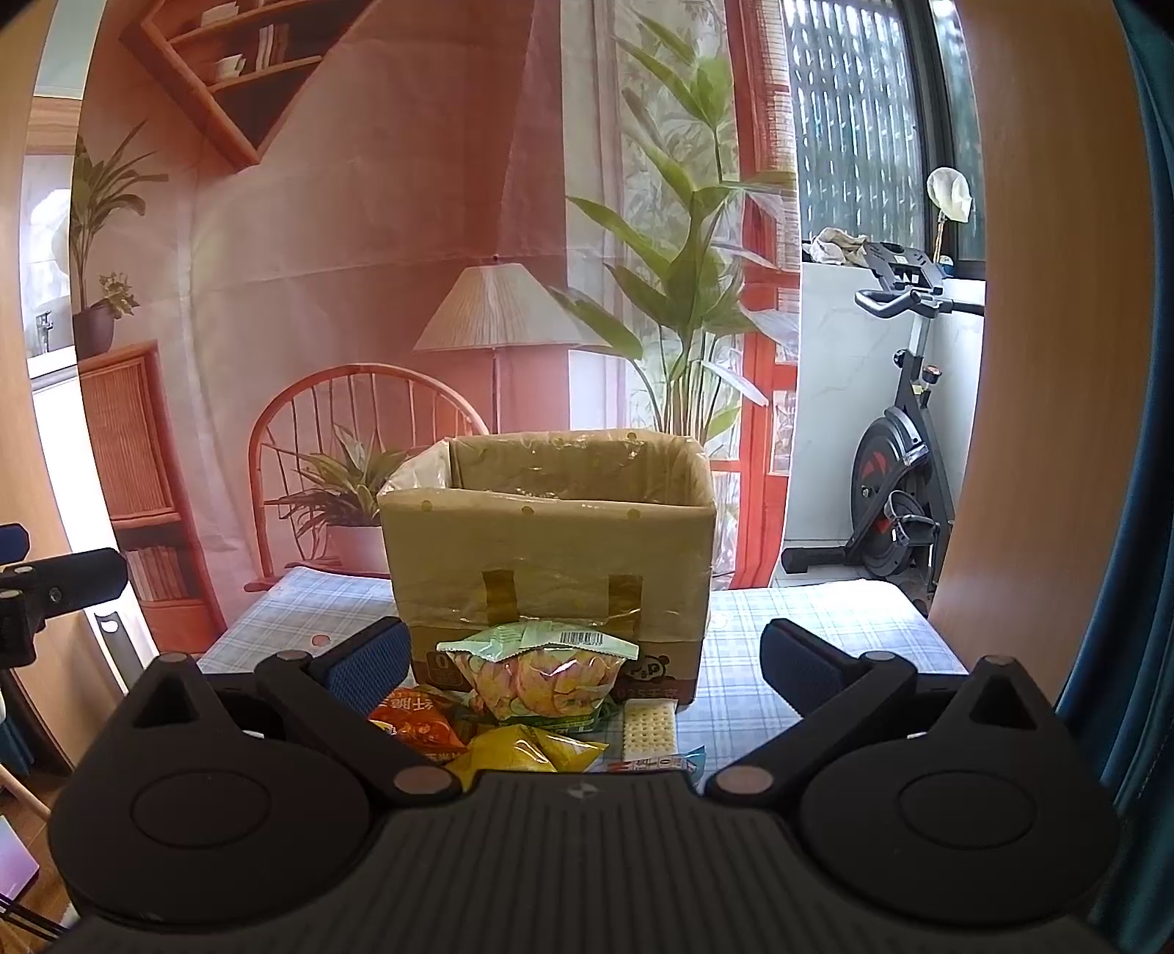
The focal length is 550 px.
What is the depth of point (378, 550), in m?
0.822
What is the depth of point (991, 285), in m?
0.472
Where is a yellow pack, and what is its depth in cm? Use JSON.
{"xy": [533, 749], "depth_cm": 37.8}
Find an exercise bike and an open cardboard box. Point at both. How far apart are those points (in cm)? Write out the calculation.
Exercise bike: pixel (905, 470), depth ~ 123.5 cm
Open cardboard box: pixel (547, 544), depth ~ 45.6 cm
Gap in the image plane ~ 86.6 cm
Depth gap = 123.5 - 45.6 = 77.9 cm
Distance = sqrt(gap in the image plane**2 + depth gap**2) = sqrt(86.6**2 + 77.9**2) = 116.5 cm
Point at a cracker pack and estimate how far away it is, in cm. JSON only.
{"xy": [649, 727], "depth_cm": 46.2}
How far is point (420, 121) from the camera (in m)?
0.617
